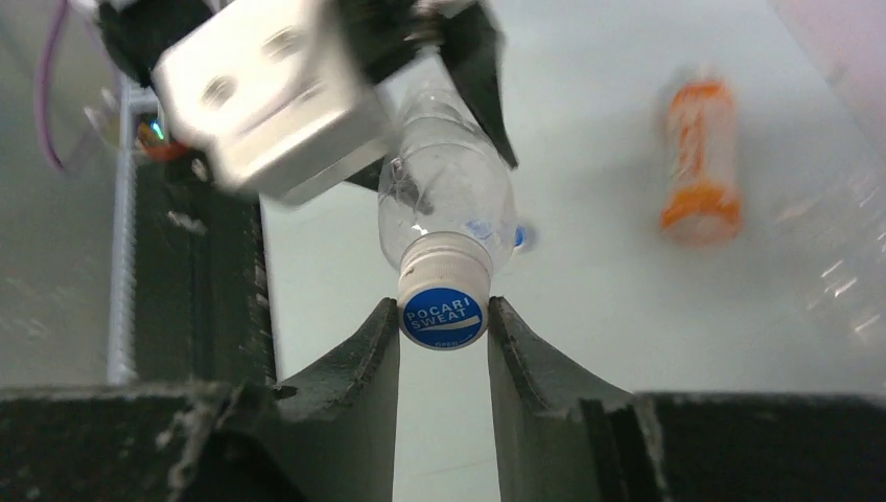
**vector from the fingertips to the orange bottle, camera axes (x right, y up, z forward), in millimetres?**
(233, 59, 257)

